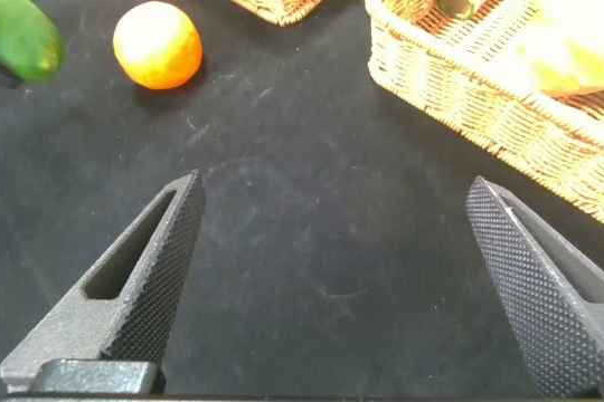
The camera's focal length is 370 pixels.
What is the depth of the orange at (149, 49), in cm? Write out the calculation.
Actual size ~ 7.3 cm
Edge pixels: (119, 65), (195, 27)
Size in pixels = sqrt((195 - 119)**2 + (65 - 27)**2) = 85 px
Distance = focal length * actual size / size in pixels = 370 * 7.3 / 85 = 31.8 cm
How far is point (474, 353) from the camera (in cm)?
21.8
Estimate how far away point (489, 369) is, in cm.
21.4
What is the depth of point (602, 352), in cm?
6.9
